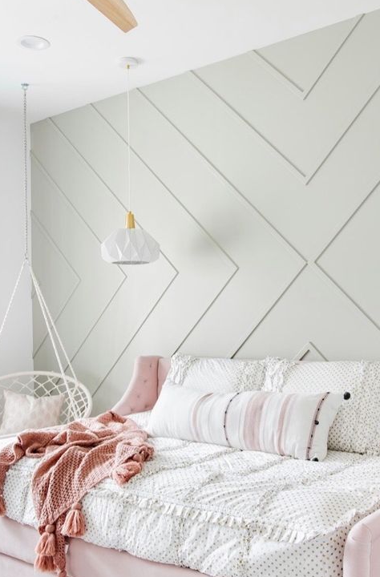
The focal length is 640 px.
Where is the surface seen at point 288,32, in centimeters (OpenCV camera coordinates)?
(51, -131, 337)

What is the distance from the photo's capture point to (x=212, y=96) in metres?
3.77

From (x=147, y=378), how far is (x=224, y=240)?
92 centimetres

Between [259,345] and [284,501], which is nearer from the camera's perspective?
[284,501]

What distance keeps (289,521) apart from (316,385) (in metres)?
1.17

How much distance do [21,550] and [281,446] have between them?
1.13m

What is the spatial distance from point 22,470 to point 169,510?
789 mm

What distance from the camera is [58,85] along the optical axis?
412 cm

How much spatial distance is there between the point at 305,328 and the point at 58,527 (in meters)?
1.62

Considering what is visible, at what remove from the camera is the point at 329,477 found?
2.27 m

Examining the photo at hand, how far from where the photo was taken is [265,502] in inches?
77.8

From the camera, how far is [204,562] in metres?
1.92

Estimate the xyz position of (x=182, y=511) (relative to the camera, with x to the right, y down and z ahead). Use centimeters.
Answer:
(-3, 72, 203)

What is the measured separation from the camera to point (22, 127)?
485cm

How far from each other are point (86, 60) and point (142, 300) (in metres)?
1.43

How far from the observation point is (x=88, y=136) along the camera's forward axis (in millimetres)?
4451

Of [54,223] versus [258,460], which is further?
[54,223]

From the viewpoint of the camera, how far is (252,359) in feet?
11.6

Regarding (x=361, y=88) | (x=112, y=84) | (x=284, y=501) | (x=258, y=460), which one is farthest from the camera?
(x=112, y=84)

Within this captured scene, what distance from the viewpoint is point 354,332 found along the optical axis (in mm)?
3145

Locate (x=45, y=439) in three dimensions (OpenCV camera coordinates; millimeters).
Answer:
(-611, 640, 2713)

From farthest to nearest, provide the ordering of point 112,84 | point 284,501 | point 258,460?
point 112,84 → point 258,460 → point 284,501

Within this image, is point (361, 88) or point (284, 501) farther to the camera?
point (361, 88)
